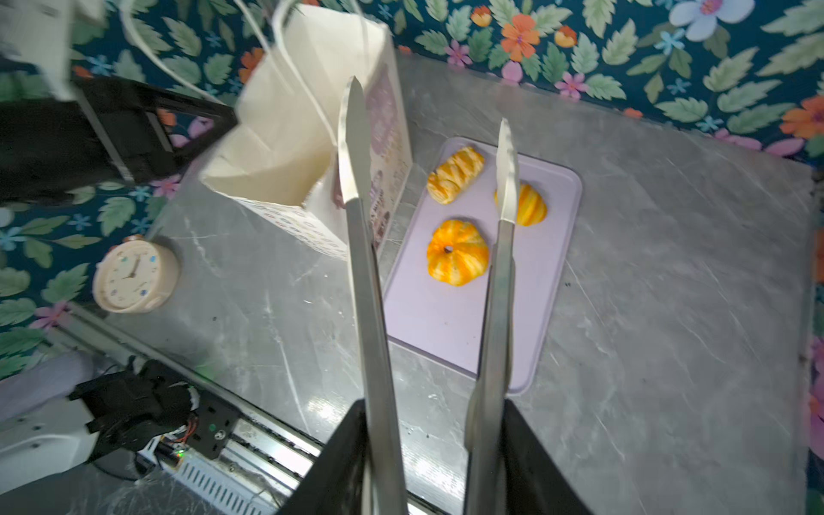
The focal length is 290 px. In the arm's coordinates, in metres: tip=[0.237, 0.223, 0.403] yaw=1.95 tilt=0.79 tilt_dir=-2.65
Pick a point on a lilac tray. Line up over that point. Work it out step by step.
Lilac tray: at (433, 312)
Where the gripper would land: (455, 363)
Offset right in the picture ≈ -0.035 m
Offset up in the picture ≈ 0.077 m
Picture right, in the arm's axes = (cos(yaw), sin(yaw)) = (cos(1.95), sin(1.95)) = (-0.370, 0.929)
Picture up, in the arm's axes = (-sin(yaw), cos(yaw)) = (-0.929, -0.370)
Move = offset right × picture right + offset up × picture up = -0.035 × (-0.370, 0.929) + 0.077 × (-0.929, -0.370) = (-0.059, -0.061) m
Target = tip + move = (0.237, 0.223) + (-0.059, -0.061) = (0.178, 0.162) m
Length of the move = √((-0.059)² + (-0.061)²) = 0.085 m
Already lined up (within 0.02 m)? 0.085 ≥ 0.02, so no
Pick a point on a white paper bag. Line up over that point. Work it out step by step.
White paper bag: at (273, 167)
Where the gripper would land: (455, 363)
Offset right in the picture ≈ -0.213 m
Offset up in the picture ≈ 0.221 m
Picture right, in the arm's axes = (cos(yaw), sin(yaw)) = (cos(1.95), sin(1.95)) = (-0.370, 0.929)
Picture up, in the arm's axes = (-sin(yaw), cos(yaw)) = (-0.929, -0.370)
Move = offset right × picture right + offset up × picture up = -0.213 × (-0.370, 0.929) + 0.221 × (-0.929, -0.370) = (-0.126, -0.280) m
Target = tip + move = (0.237, 0.223) + (-0.126, -0.280) = (0.111, -0.057) m
Length of the move = √((-0.126)² + (-0.280)²) = 0.307 m
Already lined up (within 0.02 m)? 0.307 ≥ 0.02, so no
